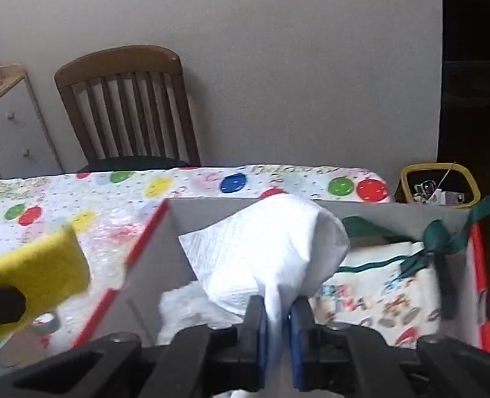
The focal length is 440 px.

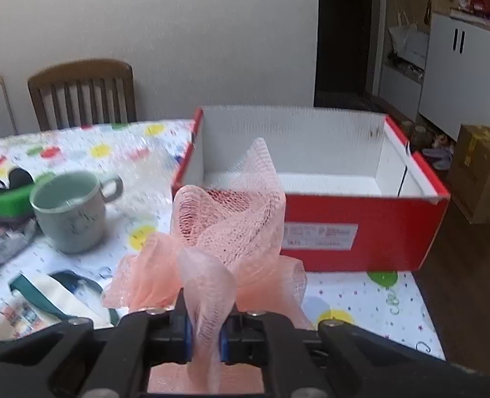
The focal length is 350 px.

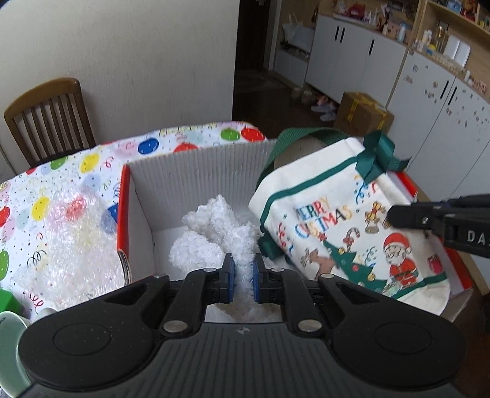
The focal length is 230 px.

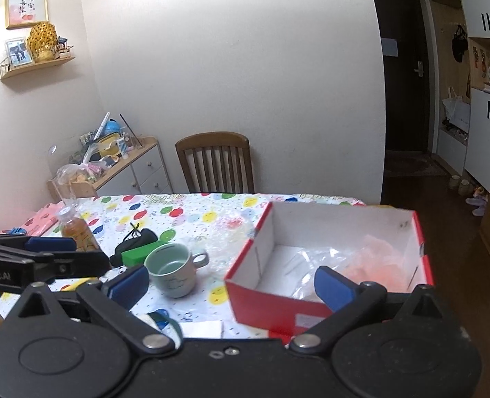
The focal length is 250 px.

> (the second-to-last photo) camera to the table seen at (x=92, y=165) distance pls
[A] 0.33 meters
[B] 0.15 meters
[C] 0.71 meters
[A]
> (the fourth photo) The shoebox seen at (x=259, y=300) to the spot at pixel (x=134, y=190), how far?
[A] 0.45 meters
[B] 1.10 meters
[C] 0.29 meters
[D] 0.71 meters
[B]
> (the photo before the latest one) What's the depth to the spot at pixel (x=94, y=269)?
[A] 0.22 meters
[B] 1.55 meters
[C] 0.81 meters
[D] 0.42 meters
[A]
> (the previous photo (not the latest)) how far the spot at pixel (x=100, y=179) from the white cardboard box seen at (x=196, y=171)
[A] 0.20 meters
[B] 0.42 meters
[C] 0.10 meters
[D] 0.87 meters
[A]
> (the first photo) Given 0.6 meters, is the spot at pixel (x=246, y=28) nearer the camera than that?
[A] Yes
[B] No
[B]
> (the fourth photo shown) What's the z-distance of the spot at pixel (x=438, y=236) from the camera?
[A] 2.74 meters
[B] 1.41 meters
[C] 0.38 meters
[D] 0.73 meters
[B]
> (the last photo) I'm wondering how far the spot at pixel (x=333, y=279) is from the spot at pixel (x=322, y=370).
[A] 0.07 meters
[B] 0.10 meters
[A]
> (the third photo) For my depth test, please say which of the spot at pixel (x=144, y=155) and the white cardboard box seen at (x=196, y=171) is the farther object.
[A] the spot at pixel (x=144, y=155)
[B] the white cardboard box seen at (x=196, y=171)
[A]
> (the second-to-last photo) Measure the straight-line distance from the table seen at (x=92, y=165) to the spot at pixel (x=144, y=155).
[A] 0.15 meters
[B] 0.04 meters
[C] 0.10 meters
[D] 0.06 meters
[C]
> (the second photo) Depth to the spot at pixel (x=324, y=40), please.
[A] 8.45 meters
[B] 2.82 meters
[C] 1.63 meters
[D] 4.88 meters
[B]
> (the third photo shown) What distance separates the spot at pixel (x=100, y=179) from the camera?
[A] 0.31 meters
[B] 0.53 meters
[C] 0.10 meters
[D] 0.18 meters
[A]
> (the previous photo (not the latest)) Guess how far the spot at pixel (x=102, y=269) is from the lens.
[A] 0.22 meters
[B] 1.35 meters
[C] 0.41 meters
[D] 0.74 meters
[A]
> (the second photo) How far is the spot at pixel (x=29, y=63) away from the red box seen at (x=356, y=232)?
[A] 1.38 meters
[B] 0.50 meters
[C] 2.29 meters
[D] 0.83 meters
[A]
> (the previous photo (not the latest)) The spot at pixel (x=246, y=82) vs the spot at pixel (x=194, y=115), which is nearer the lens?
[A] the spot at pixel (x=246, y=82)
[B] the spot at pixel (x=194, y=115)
[B]
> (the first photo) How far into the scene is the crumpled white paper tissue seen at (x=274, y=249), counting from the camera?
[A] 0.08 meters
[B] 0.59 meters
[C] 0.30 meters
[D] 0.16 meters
[D]
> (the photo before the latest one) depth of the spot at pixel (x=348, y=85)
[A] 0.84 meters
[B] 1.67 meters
[B]
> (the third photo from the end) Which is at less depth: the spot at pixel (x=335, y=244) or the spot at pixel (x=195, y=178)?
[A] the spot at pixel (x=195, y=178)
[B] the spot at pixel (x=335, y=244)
[B]
